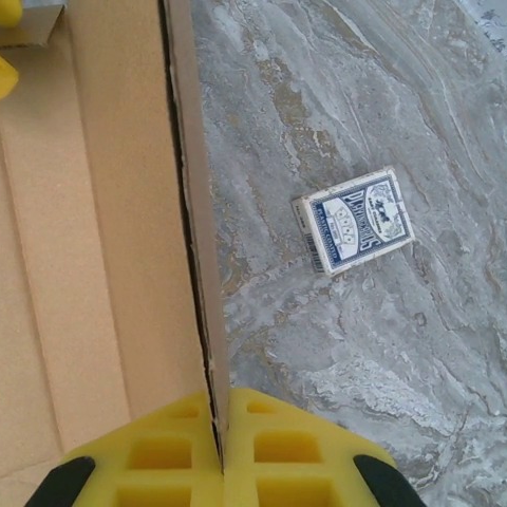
Prompt: When the small blue-and-white card pack is moved to the box seen at (51,289), does it go right or left in the photo?
Response: Left.

Prompt: Is the width of the small blue-and-white card pack shorter than 0.15m? Return a boolean.
Response: True

